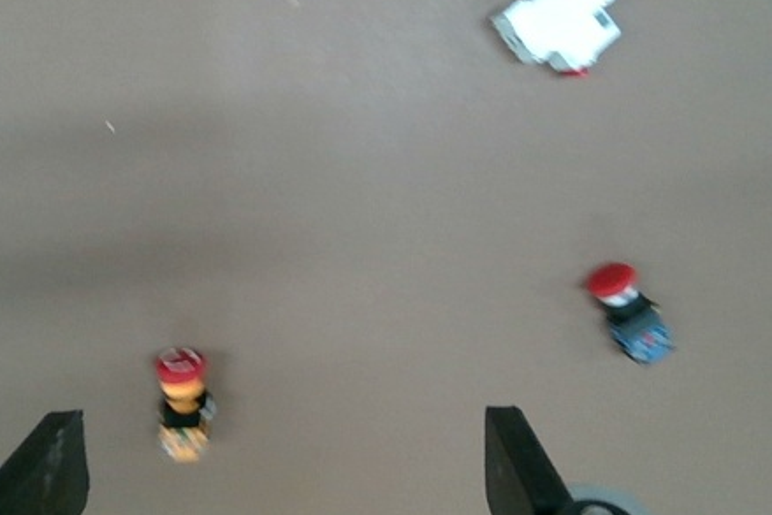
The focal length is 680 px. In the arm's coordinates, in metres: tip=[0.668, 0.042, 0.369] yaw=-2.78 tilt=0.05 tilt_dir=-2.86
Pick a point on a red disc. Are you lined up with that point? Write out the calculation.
Red disc: at (612, 276)
Where the gripper would land: (286, 193)
Gap right in the picture ≈ 0.257 m
Gap up in the picture ≈ -0.072 m
Picture right, in the arm's axes = (cos(yaw), sin(yaw)) = (cos(-2.78), sin(-2.78)) = (-0.935, -0.354)
Picture up, in the arm's axes = (-sin(yaw), cos(yaw)) = (0.354, -0.935)
Move = gap right × picture right + gap up × picture up = 0.257 × (-0.935, -0.354) + (-0.072) × (0.354, -0.935) = (-0.266, -0.024) m
New position = tip + move = (0.668, 0.042) + (-0.266, -0.024) = (0.402, 0.018) m
Distance to move = √((-0.266)² + (-0.024)²) = 0.267 m
Lined up (within 0.02 m)? 0.267 ≥ 0.02, so no
